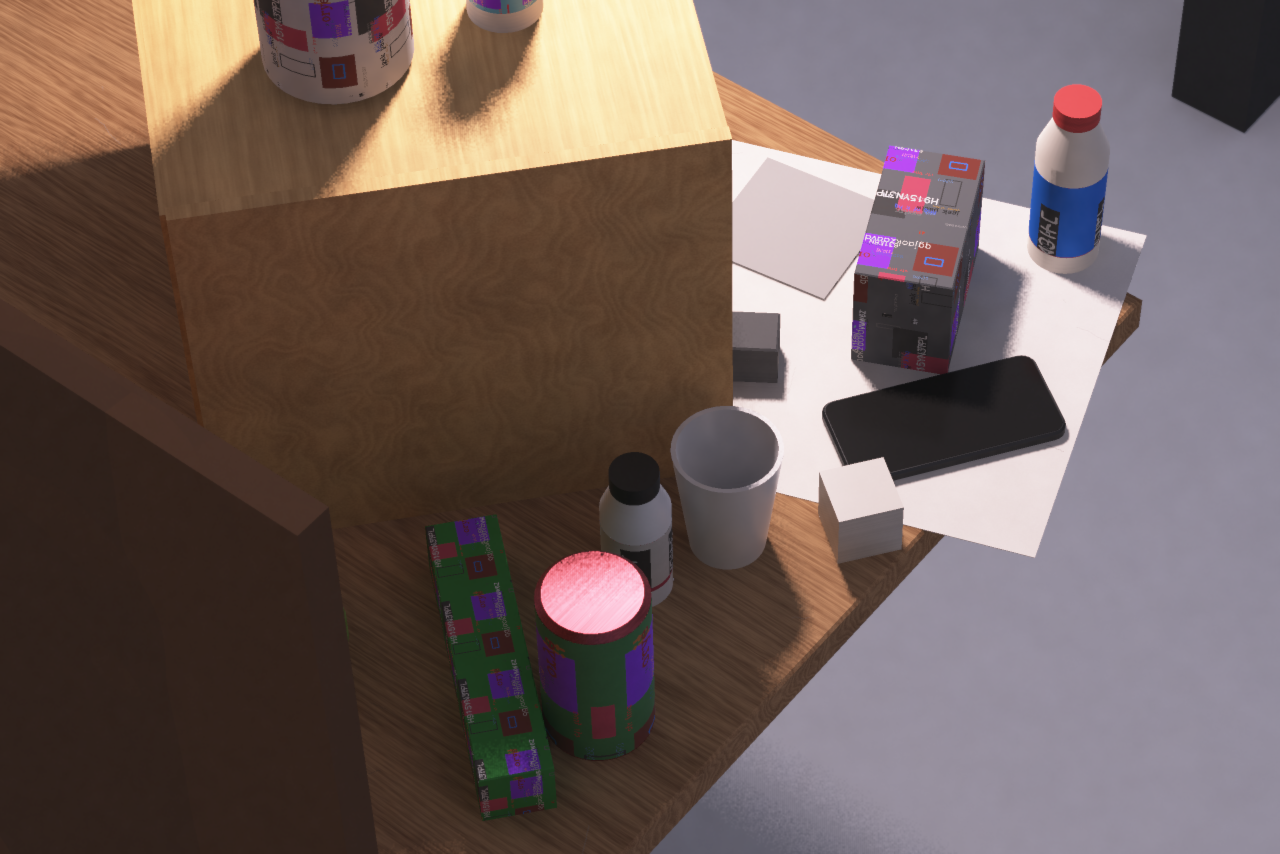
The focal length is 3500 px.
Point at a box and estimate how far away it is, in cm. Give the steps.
Pixel: (917, 260)
Edges: (890, 365), (942, 154)
Apparent span = √((942 - 890)² + (365 - 154)²) = 217 px
True span ≈ 13.9 cm
Distance = focal length · true span / apparent span = 3500 · 13.9 / 217 = 224.2 cm
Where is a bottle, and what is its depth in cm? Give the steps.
Pixel: (1069, 183)
Edges: (1033, 175), (1106, 182)
Apparent span = √((1106 - 1033)² + (182 - 175)²) = 73 px
True span ≈ 4.7 cm
Distance = focal length · true span / apparent span = 3500 · 4.7 / 73 = 225.3 cm
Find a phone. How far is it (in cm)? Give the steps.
Pixel: (947, 418)
Edges: (835, 447), (1051, 393)
Apparent span = √((1051 - 835)² + (447 - 393)²) = 223 px
True span ≈ 14.2 cm
Distance = focal length · true span / apparent span = 3500 · 14.2 / 223 = 222.9 cm
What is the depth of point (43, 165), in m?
2.357
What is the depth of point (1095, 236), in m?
2.258
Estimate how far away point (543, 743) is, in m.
1.993
